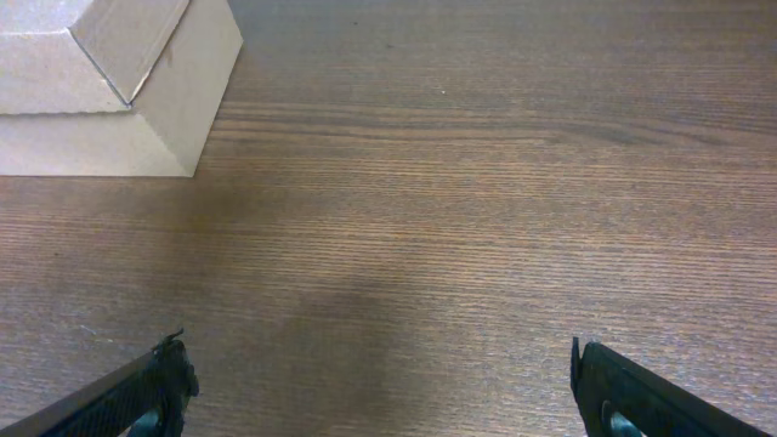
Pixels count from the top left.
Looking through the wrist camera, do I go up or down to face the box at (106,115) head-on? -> Up
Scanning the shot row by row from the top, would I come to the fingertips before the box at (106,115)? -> No
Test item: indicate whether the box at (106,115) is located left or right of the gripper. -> Left
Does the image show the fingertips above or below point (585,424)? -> Above
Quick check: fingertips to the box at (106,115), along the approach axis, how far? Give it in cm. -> Around 12.9 cm
